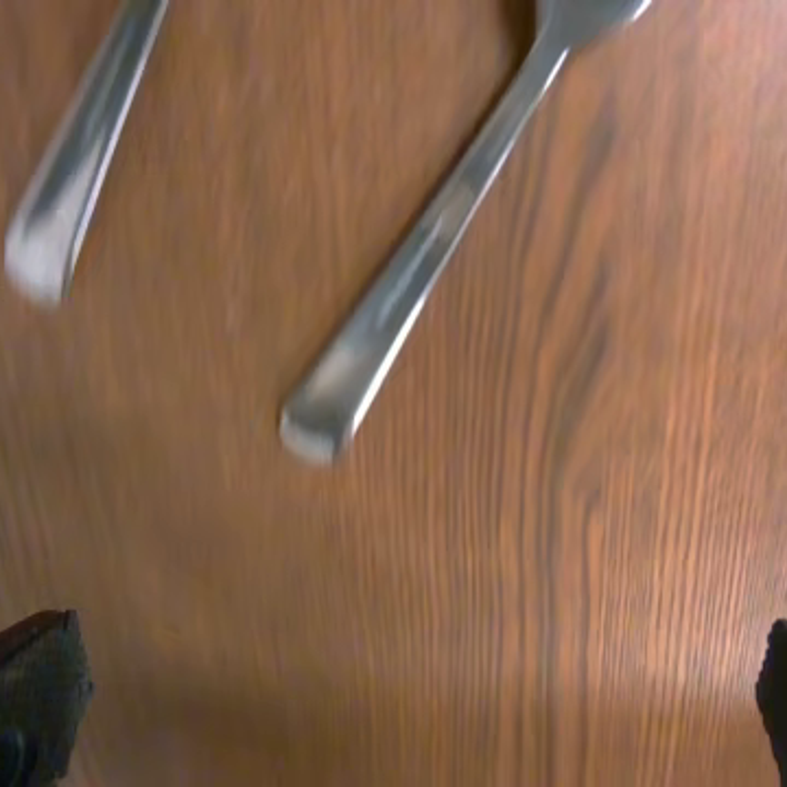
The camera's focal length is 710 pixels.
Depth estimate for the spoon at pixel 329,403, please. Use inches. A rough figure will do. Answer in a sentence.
The depth is 8 inches.
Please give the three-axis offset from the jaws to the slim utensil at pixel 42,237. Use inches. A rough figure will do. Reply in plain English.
Estimate: 4 inches to the left, 1 inch up and 5 inches forward.
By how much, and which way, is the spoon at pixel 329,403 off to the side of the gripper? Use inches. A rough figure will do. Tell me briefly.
Something like 1 inch to the left.
